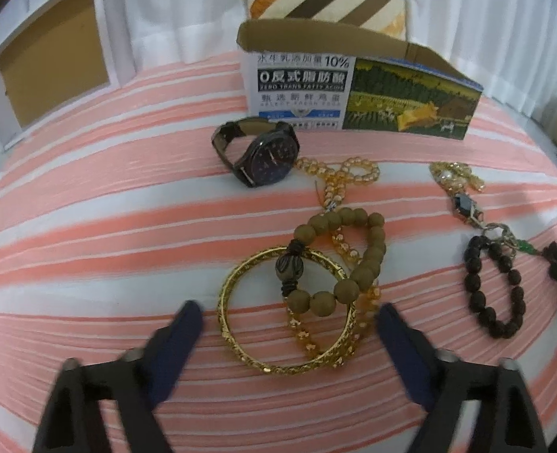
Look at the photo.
### So is pixel column 283, row 423 further from the camera than 6.3 inches, would you say? Write 1 for yes and 0 for no.
0

### Taking depth into account, what's the distance between pixel column 426, row 55 and the open printed carton near column 354, row 91, in inches?
around 9.5 inches

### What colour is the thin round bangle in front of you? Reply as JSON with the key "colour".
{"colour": "gold"}

### closest to cam between the dark wristwatch near column 265, row 157 and pixel column 461, row 168?
the dark wristwatch near column 265, row 157

### Does the open printed carton near column 354, row 91 or pixel column 161, row 249 sit farther from the camera?
the open printed carton near column 354, row 91

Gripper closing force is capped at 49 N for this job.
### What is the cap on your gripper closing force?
My gripper closing force is capped at 49 N.

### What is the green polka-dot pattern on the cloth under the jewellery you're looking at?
No polka dots; it has pink and white stripes.

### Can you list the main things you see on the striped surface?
Printed carton, wristwatch, bangle, beaded bracelets, gold beaded strand

